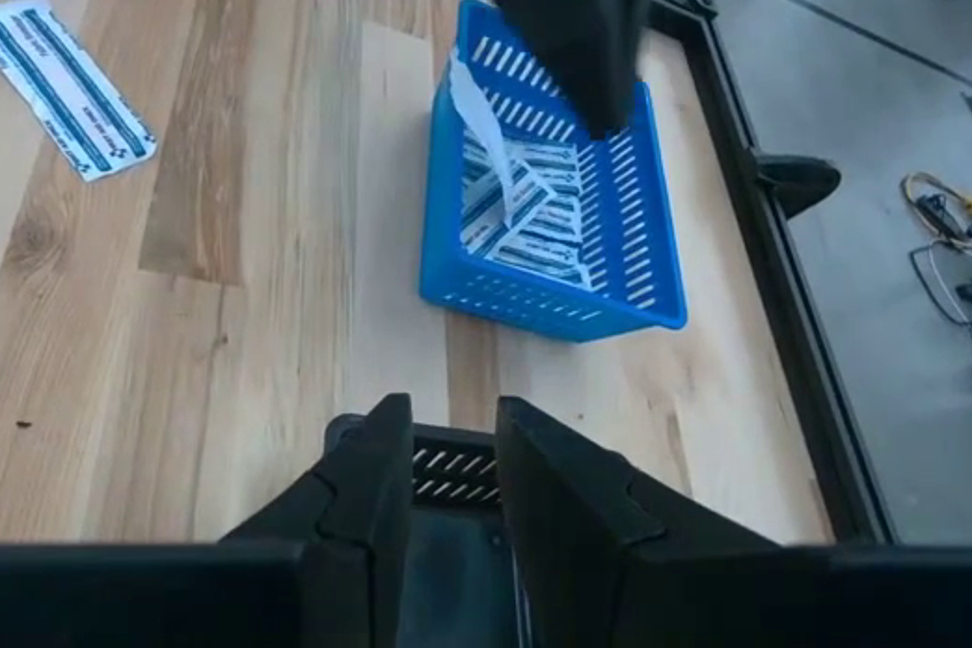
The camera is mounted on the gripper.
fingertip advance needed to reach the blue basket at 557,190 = 0.240 metres
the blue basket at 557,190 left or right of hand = Right
